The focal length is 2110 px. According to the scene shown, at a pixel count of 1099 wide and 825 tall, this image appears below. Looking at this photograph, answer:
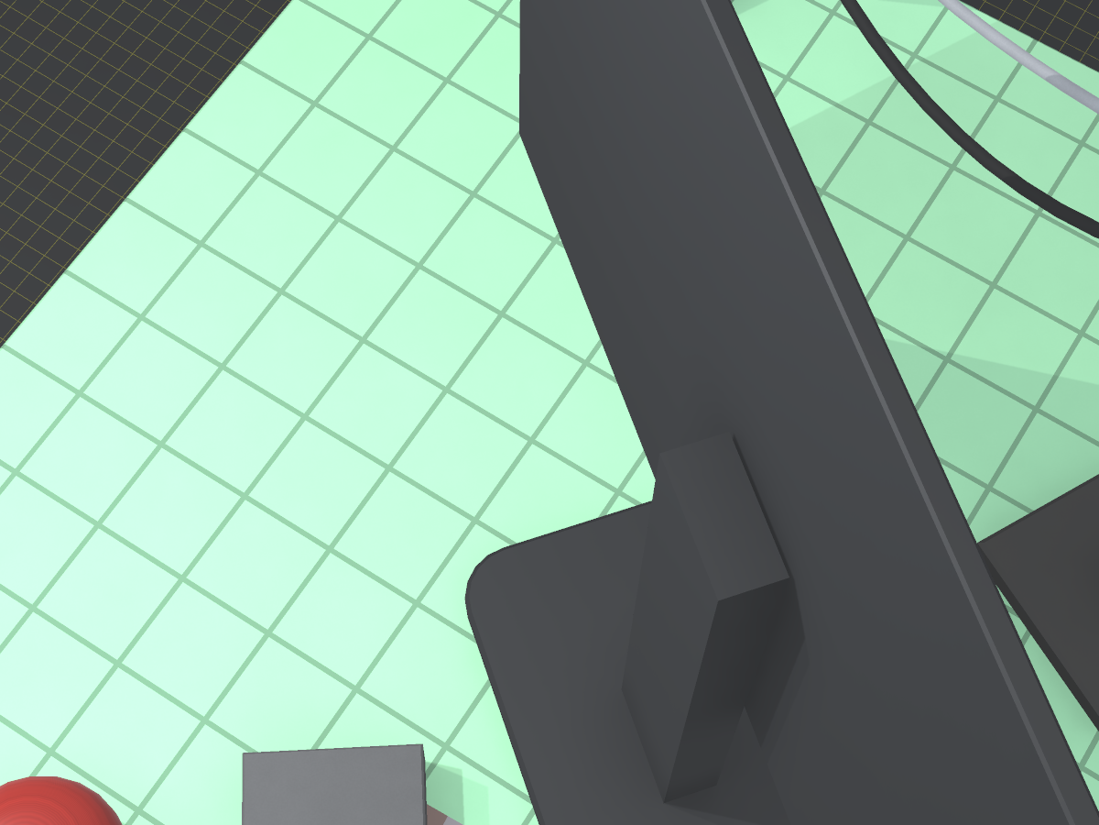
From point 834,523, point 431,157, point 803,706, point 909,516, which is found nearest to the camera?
point 909,516

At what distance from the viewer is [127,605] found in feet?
3.206

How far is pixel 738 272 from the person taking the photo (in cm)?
64.4

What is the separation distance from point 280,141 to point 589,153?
1.042ft

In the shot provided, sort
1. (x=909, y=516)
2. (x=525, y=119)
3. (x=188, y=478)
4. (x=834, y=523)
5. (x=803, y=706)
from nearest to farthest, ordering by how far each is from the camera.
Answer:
(x=909, y=516), (x=834, y=523), (x=803, y=706), (x=525, y=119), (x=188, y=478)

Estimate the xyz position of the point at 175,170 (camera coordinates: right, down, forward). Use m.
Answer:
(-0.190, -0.123, 1.073)

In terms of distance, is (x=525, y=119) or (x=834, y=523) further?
(x=525, y=119)

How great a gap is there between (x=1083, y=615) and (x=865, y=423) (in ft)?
1.454

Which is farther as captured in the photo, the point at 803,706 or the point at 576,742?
the point at 576,742

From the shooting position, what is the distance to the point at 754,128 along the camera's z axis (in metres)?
0.582

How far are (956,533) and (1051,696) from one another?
46.6 cm

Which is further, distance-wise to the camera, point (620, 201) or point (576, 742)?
point (576, 742)

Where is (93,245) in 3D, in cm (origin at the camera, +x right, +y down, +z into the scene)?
(-22.8, -8.3, 105.5)

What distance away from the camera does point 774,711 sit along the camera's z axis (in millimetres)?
781

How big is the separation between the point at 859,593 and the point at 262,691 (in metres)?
0.414

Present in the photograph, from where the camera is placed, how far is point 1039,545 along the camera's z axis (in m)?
0.981

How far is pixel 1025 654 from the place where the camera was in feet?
1.696

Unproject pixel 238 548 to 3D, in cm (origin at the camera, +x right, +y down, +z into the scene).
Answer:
(-14.6, 6.4, 98.9)

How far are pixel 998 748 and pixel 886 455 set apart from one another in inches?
3.17

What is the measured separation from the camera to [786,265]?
1.941 feet

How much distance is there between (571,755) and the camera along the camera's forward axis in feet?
3.086

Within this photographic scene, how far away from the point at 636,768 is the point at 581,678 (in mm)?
48

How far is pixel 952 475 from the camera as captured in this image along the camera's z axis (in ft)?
3.316
